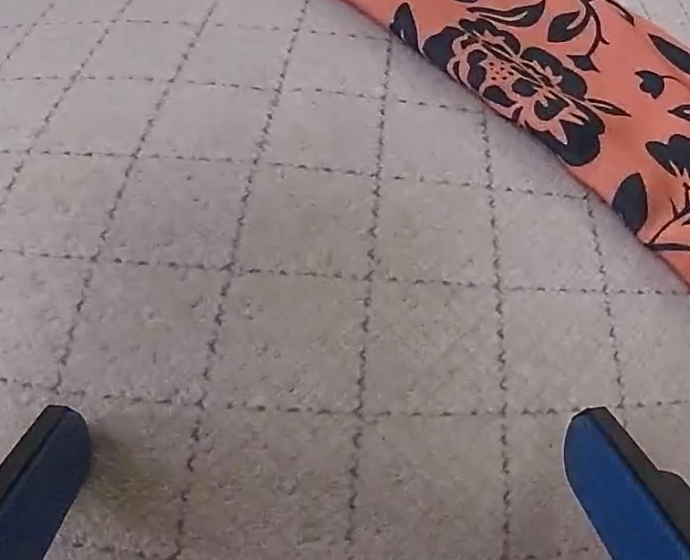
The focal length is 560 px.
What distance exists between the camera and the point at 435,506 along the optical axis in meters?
0.112

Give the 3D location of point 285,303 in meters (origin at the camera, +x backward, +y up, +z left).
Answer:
(-0.132, -0.006, 0.014)

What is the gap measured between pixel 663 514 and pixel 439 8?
0.608 feet

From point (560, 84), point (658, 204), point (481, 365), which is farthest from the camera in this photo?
point (560, 84)

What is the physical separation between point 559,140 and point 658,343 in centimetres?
7.0

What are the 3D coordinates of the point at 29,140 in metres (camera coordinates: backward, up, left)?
(-0.147, 0.041, 0.096)

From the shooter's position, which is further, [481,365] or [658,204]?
[658,204]

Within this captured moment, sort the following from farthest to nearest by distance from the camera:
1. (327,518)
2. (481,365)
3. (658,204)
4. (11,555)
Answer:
(658,204)
(481,365)
(327,518)
(11,555)

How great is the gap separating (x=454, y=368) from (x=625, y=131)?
0.115 meters

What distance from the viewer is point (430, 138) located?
0.548ft

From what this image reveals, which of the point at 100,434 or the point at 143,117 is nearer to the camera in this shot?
the point at 100,434

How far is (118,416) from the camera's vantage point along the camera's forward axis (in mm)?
112

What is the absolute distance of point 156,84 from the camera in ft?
0.541

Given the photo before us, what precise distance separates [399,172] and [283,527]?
100mm

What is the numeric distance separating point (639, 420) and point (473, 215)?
0.238 ft

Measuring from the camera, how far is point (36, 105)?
15.5cm

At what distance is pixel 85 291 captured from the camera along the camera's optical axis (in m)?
0.126

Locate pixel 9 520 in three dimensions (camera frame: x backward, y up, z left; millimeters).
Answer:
(-71, -39, 52)

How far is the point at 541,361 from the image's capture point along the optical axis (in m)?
0.133

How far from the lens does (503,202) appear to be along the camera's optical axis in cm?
15.8

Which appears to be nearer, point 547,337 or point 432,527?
point 432,527

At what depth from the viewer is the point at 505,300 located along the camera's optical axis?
140 millimetres
